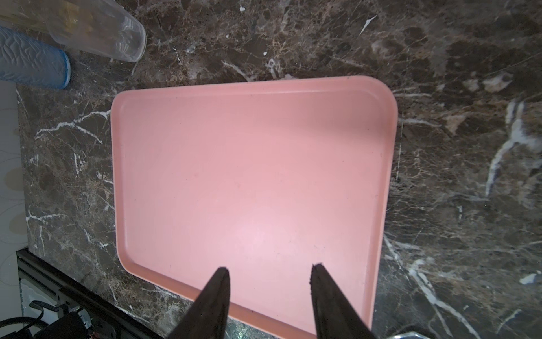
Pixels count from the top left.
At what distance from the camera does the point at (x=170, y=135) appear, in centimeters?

26.7 centimetres

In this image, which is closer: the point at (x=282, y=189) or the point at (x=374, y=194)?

the point at (x=374, y=194)

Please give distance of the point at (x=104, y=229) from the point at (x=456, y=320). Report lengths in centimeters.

50.8 centimetres

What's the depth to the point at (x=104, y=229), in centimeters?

34.9 centimetres

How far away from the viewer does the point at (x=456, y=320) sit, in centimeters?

17.0 centimetres

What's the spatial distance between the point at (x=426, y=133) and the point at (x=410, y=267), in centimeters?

11.7 centimetres

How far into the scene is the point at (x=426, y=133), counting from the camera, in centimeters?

16.6 centimetres

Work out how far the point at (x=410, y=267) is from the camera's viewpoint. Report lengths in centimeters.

17.9 centimetres

